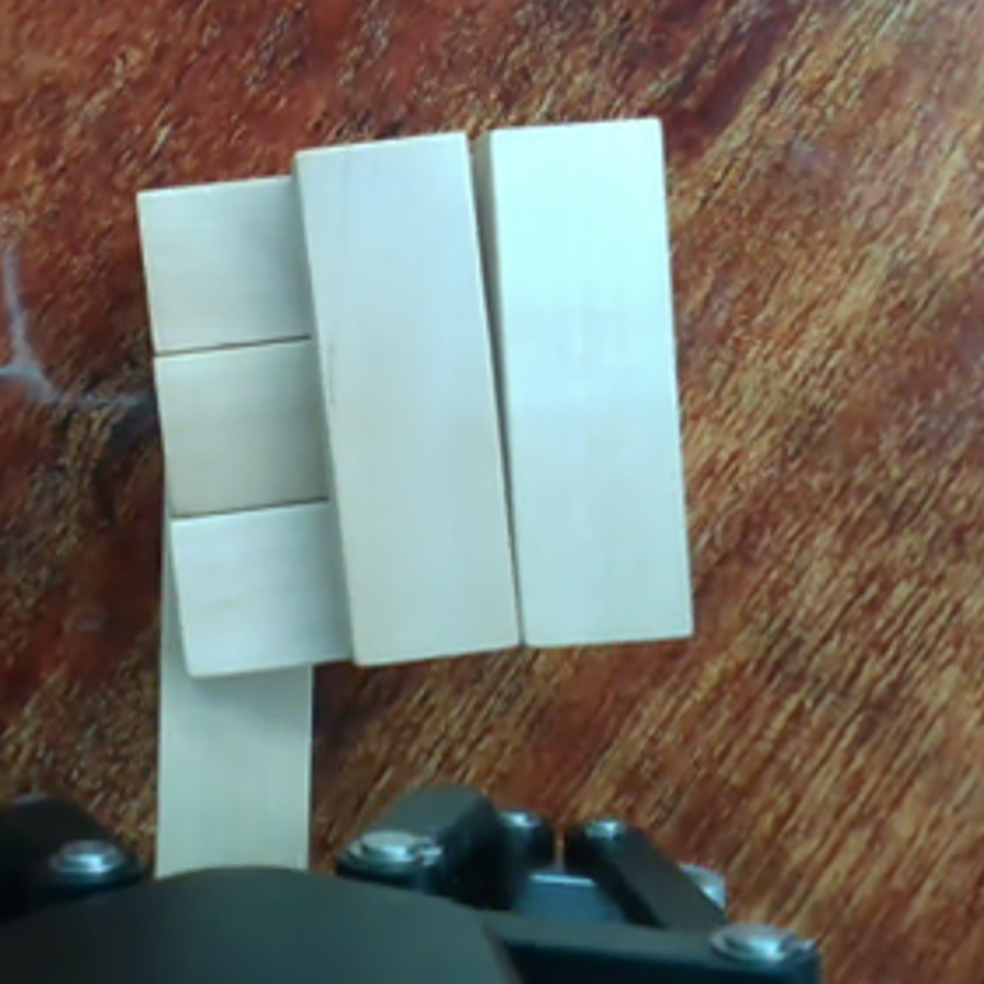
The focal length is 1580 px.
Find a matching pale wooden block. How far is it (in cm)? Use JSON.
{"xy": [236, 761], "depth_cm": 25.7}
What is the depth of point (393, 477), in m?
0.230
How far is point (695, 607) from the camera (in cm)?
33.6
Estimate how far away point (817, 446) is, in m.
0.337
